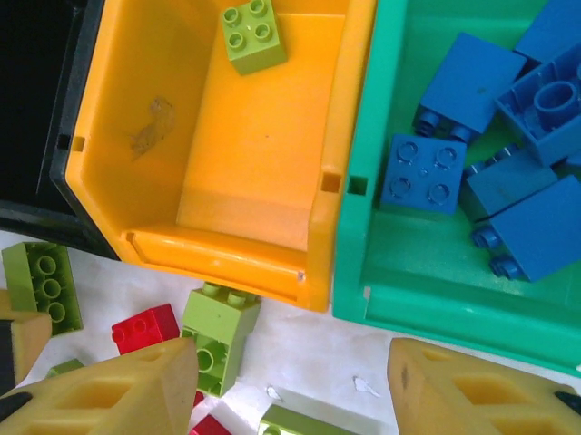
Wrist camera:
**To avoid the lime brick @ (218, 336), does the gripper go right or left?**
right

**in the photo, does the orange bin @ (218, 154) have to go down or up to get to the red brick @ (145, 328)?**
down

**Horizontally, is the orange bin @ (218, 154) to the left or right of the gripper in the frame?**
left

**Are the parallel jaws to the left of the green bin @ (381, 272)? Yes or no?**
yes

